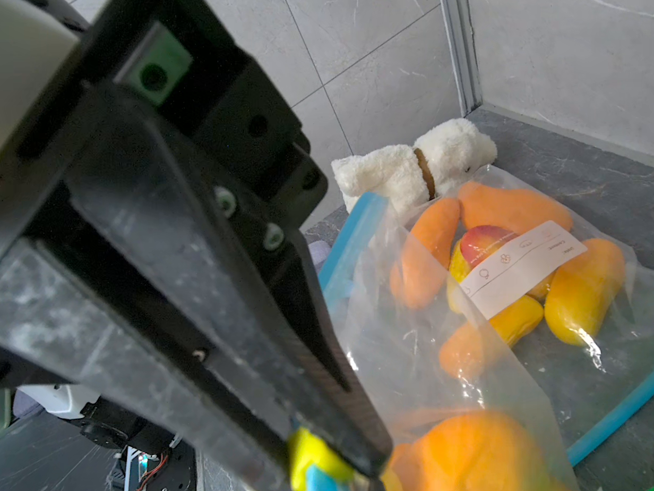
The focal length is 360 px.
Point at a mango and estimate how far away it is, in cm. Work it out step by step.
Location: (586, 282)
Opposite edges: (557, 337), (608, 240)
Apparent size = sqrt((608 - 557)^2 + (337 - 240)^2) = 110 px
Physical size: about 10.8 cm
Depth = focal length * physical size / apparent size = 360 * 10.8 / 110 = 35.3 cm
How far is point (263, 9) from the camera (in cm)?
56.8
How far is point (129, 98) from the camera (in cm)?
7.1
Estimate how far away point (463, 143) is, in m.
0.52
